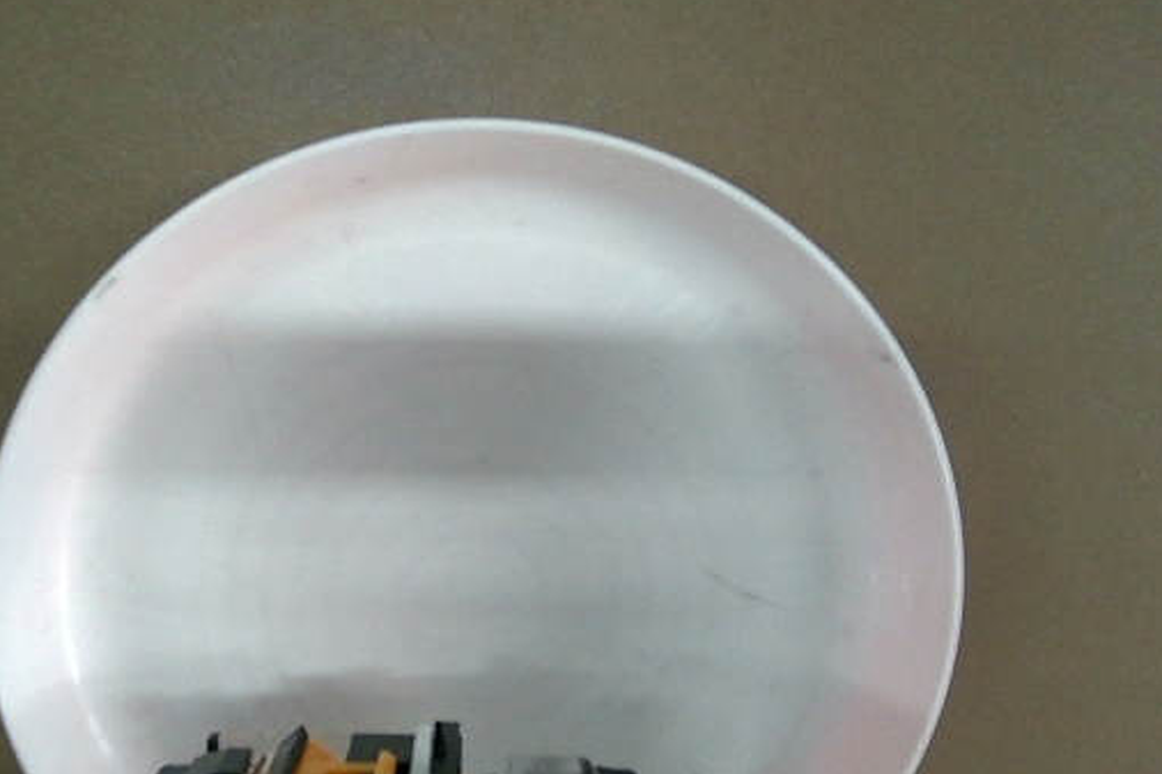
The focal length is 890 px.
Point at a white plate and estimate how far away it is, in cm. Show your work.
Location: (494, 426)
Edges: (2, 459), (960, 550)
Span in the image = sqrt((960 - 2)^2 + (550 - 459)^2) = 962 px
Physical span: about 17.4 cm
Distance from the camera = focal length * physical span / span in the image = 890 * 17.4 / 962 = 16.1 cm
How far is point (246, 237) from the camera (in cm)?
15.6
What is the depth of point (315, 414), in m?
0.174
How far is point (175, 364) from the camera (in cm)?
16.8
